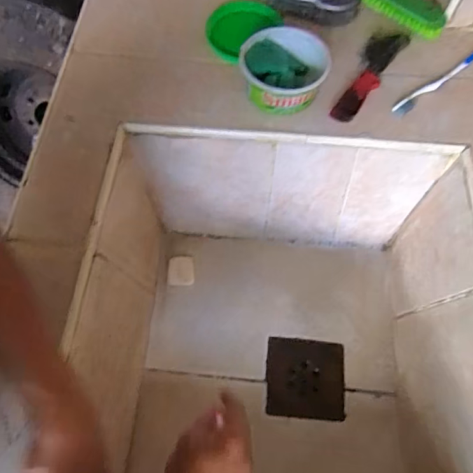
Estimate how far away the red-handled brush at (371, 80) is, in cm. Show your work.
Edge pixels: (396, 32), (334, 119)
True size across the line of sight ≈ 14.5 cm
Size in pixels = √((396 - 334)² + (119 - 32)²) = 107 px
Focal length ≈ 410 px
Depth = focal length · true size / size in pixels = 410 · 14.5 / 107 = 55.6 cm
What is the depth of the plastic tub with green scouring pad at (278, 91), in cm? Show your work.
Edge pixels: (239, 66), (330, 66)
True size across the line of sight ≈ 12.0 cm
Size in pixels = 330 - 239 = 91 px
Depth = focal length · true size / size in pixels = 410 · 12.0 / 91 = 54.1 cm
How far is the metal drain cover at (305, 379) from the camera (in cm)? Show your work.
Edge pixels: (306, 339), (306, 419)
True size across the line of sight ≈ 11.1 cm
Size in pixels = 419 - 339 = 80 px
Depth = focal length · true size / size in pixels = 410 · 11.1 / 80 = 56.9 cm
